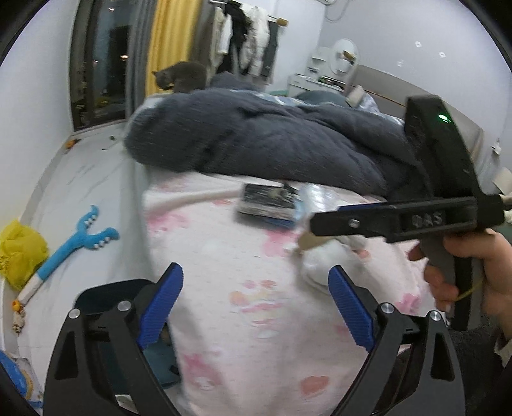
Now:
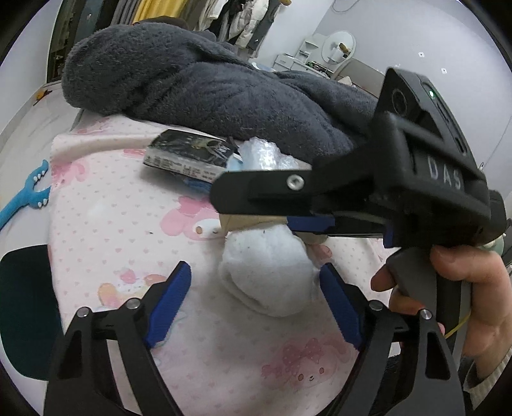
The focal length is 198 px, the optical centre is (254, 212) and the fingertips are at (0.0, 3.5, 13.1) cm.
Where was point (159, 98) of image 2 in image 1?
[224, 156]
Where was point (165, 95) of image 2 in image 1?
[229, 153]
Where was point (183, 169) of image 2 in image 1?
[268, 213]
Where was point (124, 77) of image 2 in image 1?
[194, 142]
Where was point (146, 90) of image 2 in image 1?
[213, 150]
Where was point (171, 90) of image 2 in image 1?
[233, 149]
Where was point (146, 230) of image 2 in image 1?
[252, 255]
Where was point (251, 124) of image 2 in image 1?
[297, 167]
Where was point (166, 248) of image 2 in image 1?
[269, 264]
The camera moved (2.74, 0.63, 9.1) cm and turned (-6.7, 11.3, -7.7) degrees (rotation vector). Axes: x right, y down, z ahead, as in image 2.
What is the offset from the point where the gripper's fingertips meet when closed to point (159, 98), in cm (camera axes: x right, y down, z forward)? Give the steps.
Match in image 1: (224, 156)
Lens distortion: too large to triangulate
Estimated depth: about 20.5 cm
Right of the camera: about -12.5 cm
Down from the camera: about -14.9 cm
Offset = (right, down, depth) - fingertips = (-12.5, -14.9, 20.5) - (0.0, 3.5, 13.1) = (-12.5, -18.4, 7.4) cm
Between the fingers? no
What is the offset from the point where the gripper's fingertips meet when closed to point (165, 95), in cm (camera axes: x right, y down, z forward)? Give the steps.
Match in image 1: (229, 153)
Lens distortion: too large to triangulate
Estimated depth: about 20.6 cm
Right of the camera: about -11.7 cm
Down from the camera: about -15.4 cm
Offset = (right, down, depth) - fingertips = (-11.7, -15.4, 20.6) - (0.0, 3.5, 13.1) = (-11.7, -18.9, 7.5) cm
Between the fingers? no
